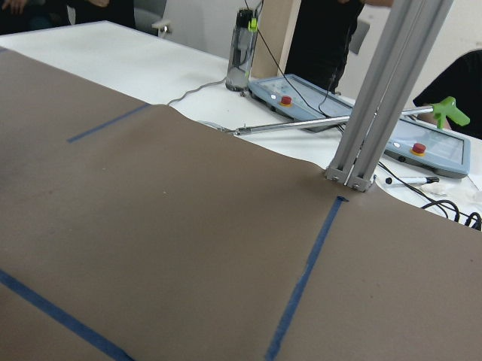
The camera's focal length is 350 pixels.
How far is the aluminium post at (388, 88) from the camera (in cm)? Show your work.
Real span ≈ 5.8 cm
Edges: (365, 78), (407, 97)
Span in the image = √((407 − 365)² + (97 − 78)²) = 46 px
Distance = focal length × real span ÷ span in the image = 350 × 5.8 ÷ 46 = 44.1 cm
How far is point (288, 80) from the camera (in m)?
1.134
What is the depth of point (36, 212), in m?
0.405
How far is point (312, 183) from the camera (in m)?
0.543
